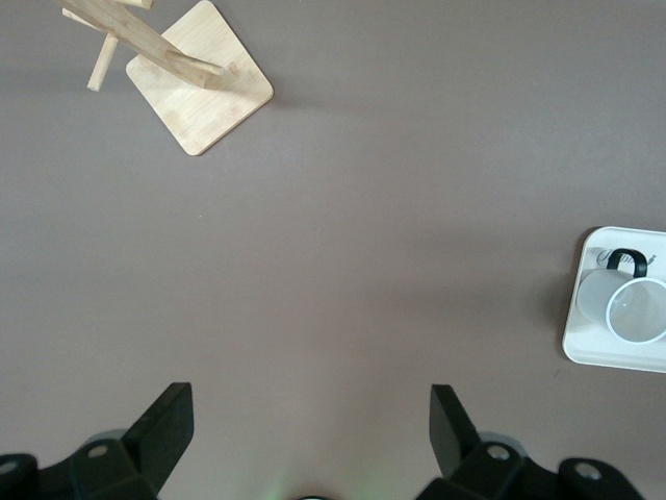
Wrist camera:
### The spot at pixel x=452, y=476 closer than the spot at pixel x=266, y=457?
yes

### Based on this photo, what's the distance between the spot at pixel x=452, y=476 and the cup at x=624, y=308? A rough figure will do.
Straight line: 681 mm.

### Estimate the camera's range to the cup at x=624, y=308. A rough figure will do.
It's about 629 mm away.

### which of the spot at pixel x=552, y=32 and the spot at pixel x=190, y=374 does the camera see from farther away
I think the spot at pixel x=190, y=374.

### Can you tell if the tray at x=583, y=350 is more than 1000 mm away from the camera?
no

